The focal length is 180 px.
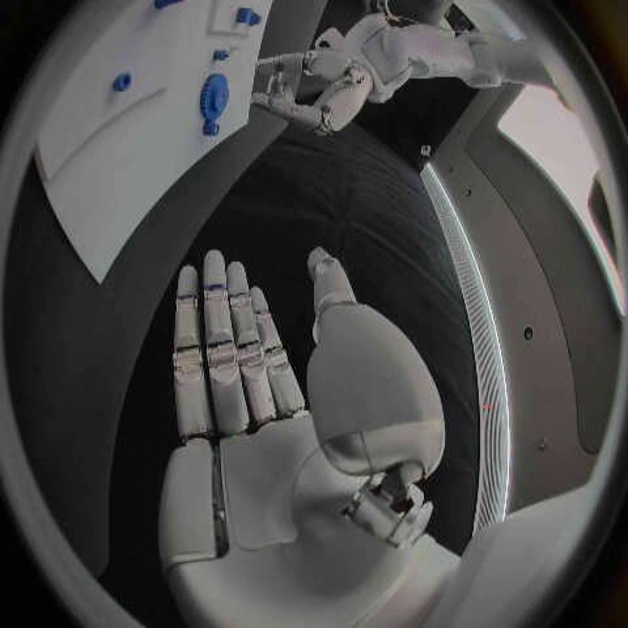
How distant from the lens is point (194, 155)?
0.618 feet

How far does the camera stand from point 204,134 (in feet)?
0.599

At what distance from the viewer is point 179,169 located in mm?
173
